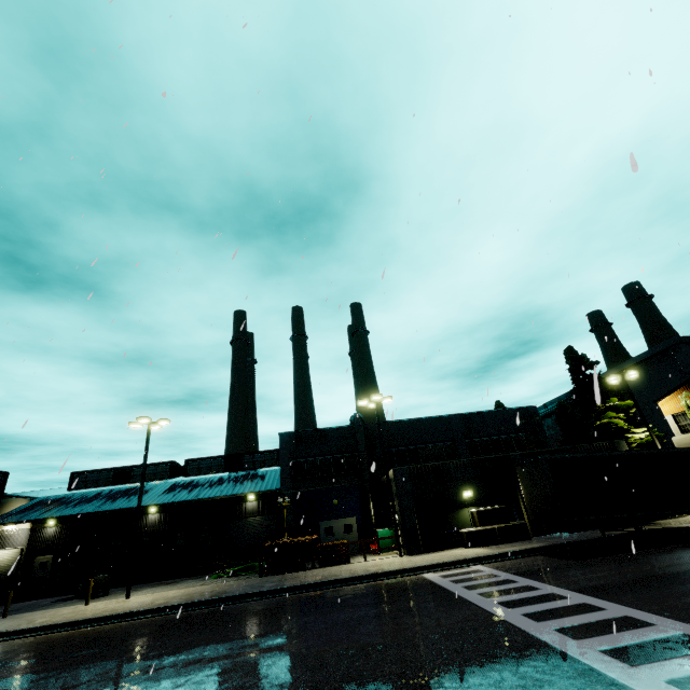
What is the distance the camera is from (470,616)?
9.39m

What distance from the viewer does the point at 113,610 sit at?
1597 cm

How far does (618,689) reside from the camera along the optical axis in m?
5.21

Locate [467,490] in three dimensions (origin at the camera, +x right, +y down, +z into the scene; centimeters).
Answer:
(800, 948, 2256)

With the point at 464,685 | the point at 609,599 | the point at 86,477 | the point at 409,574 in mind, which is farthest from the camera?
the point at 86,477

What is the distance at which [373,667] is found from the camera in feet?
23.2

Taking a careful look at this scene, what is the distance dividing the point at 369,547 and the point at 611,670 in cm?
2458

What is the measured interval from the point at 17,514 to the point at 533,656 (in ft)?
131

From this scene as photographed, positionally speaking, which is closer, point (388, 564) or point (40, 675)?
point (40, 675)

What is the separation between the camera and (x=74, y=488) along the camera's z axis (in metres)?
37.4

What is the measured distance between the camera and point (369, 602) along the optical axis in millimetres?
12352

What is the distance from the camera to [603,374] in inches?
1870

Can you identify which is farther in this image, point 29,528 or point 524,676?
point 29,528

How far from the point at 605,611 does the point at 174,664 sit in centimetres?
1082

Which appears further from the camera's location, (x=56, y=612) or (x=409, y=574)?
(x=56, y=612)

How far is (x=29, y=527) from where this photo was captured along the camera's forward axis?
32.7 m

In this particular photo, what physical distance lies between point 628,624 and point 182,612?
16014mm

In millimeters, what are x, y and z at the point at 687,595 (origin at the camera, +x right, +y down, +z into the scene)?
(8627, 6318, 8695)

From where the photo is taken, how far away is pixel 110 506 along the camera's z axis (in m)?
29.7

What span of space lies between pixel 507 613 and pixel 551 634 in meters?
1.88

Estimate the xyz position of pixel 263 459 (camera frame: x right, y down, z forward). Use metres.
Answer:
(-9.45, 13.33, 40.06)

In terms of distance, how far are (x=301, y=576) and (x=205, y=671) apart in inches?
454

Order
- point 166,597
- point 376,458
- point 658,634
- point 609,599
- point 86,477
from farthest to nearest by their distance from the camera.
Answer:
point 86,477 → point 376,458 → point 166,597 → point 609,599 → point 658,634
